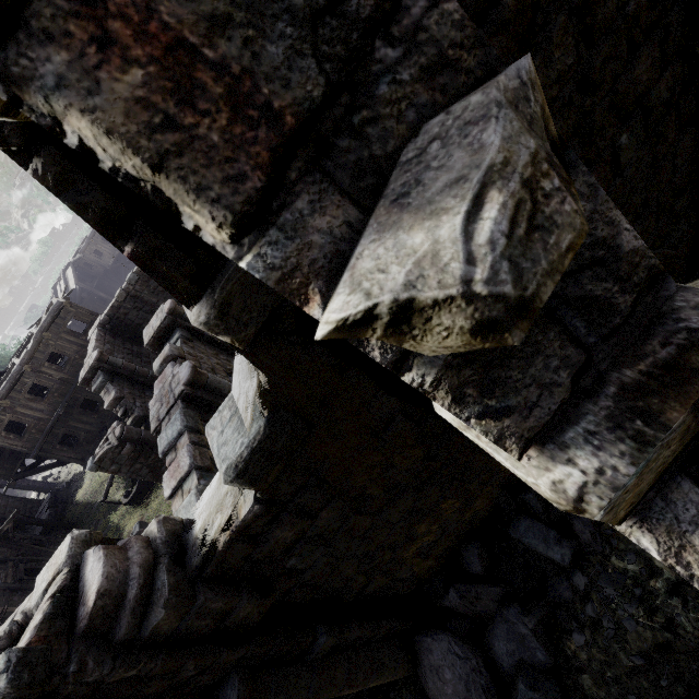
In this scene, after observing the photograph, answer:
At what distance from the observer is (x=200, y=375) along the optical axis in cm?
828

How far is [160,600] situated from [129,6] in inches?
154

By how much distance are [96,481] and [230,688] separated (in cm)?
2898

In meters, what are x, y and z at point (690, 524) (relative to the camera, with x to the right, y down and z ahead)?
(1.24, 0.64, 1.27)

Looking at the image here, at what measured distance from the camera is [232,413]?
3.21 meters

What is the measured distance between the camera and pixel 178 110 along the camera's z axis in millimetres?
669

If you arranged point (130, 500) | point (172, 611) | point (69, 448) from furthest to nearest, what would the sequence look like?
point (69, 448) > point (130, 500) > point (172, 611)

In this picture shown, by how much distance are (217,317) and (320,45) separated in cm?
178

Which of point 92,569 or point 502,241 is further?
point 92,569

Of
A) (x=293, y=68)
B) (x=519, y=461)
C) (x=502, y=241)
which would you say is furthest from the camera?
(x=519, y=461)

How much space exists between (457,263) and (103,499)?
2383cm

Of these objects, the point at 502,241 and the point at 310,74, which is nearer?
the point at 502,241

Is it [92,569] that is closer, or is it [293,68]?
[293,68]

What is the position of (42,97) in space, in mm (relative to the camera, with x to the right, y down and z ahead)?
(-543, -445, 618)

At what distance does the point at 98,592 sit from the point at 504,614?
5.53m

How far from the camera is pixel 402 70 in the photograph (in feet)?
2.47

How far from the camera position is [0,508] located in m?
27.2

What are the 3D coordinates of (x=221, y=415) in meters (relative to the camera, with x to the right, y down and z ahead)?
(-1.21, 0.63, 3.31)

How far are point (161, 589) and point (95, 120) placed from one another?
374 centimetres

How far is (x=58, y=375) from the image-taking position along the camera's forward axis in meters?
22.0

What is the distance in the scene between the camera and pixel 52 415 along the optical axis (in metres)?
21.9

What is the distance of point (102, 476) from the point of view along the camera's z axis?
26.2 meters

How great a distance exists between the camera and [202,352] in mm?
11195
